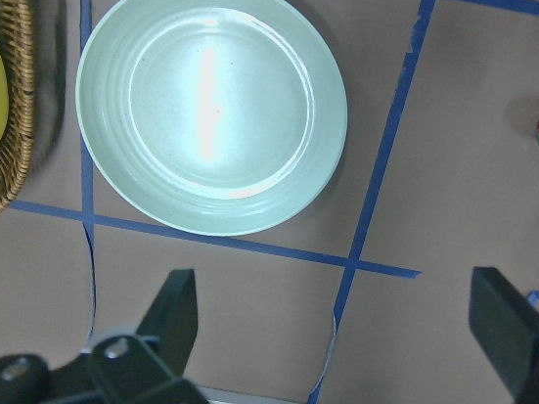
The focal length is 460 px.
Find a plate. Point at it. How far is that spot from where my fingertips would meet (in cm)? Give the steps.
Where the fingertips would meet: pixel (331, 278), depth ≈ 15.9 cm
Plate: pixel (211, 96), depth ≈ 34.8 cm
Forward = object depth - fingertip depth = 34.8 - 15.9 = 18.9 cm
Right of the fingertips ≈ -7.8 cm
Down from the fingertips ≈ -9.3 cm
Distance = sqrt(forward^2 + right^2 + down^2) = sqrt(18.9^2 + (-7.8)^2 + (-9.3)^2) = 22.5 cm
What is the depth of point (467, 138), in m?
0.361
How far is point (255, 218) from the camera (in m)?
0.374
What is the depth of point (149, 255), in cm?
41.9
